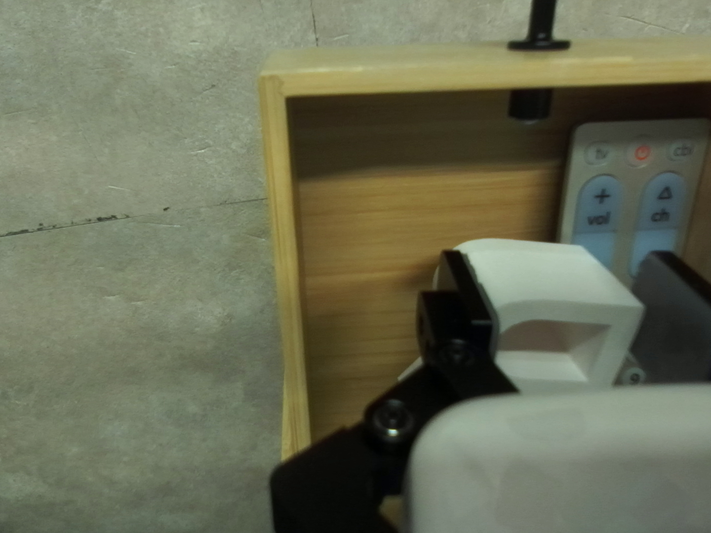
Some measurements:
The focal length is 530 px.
**The surface at [466, 198] or the hollow white block seen at [558, 282], which one's closer?**
The hollow white block seen at [558, 282]

**What depth would a depth sensor at the camera report for the grey remote seen at [638, 167]? (in millimeters)**
186 mm

**what depth is the surface at [380, 183] at
(in millimeters)**
199 mm

**Looking at this photo, what's the depth of the drawer seen at [295, 256]? (in millimeters)**
143 mm

**Find the depth of the surface at [338, 121]. (in millimeters)**
185 mm

